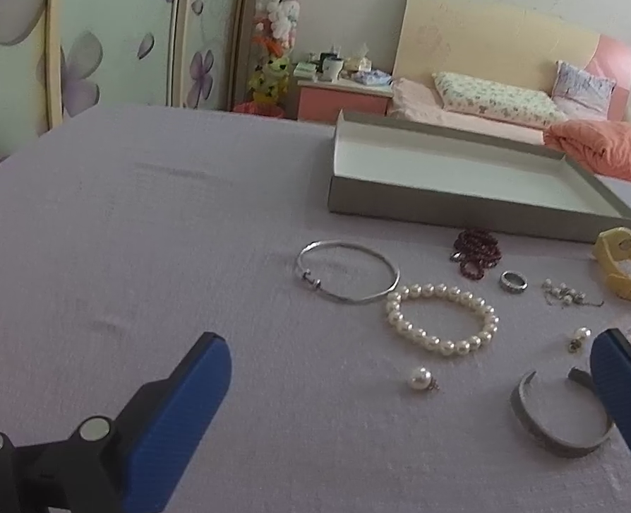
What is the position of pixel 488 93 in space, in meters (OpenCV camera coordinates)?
(0.816, -0.790, 1.873)

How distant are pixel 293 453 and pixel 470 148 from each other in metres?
0.470

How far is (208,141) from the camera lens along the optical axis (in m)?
0.488

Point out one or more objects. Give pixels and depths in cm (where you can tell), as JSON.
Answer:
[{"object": "bed", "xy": [529, 109], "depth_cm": 179.6}, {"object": "grey cuff", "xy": [560, 427], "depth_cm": 20.1}, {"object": "silver bangle", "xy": [349, 282]}, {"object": "ring", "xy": [514, 282]}, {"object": "grey tray", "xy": [451, 201], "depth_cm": 36.0}, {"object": "pearl bracelet", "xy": [442, 319]}]

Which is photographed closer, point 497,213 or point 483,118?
point 497,213

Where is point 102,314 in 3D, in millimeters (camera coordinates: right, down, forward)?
(-135, 38, 248)

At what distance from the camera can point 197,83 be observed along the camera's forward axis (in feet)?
5.800

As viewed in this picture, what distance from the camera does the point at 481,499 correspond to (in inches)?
6.67

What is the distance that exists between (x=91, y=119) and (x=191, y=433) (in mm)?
557

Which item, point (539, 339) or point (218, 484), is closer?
point (218, 484)

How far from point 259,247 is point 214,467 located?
17.8cm

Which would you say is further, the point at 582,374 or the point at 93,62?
the point at 93,62

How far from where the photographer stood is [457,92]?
1842 mm

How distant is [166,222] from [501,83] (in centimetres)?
233.0

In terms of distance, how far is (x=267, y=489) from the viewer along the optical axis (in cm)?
17.3

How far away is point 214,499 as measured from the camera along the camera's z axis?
0.544 feet

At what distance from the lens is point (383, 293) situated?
290 millimetres

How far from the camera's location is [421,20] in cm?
201.1
